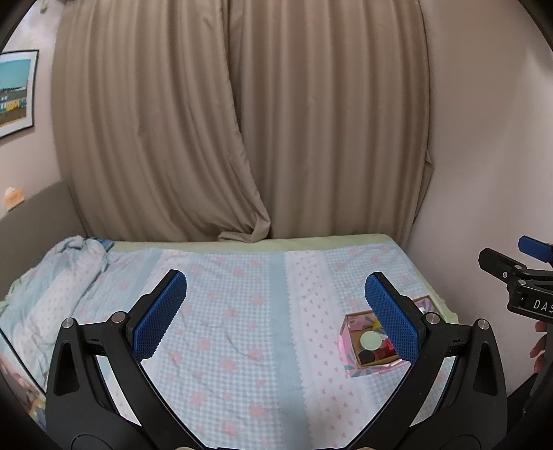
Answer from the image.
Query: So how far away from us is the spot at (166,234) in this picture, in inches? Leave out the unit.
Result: 40
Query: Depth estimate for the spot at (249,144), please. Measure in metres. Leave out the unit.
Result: 0.85
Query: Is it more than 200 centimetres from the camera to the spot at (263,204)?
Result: no
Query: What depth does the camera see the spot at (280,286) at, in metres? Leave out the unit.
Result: 0.86
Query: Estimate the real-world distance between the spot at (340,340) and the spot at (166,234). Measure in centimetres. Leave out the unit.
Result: 94
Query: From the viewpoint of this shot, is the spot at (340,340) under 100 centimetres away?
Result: yes
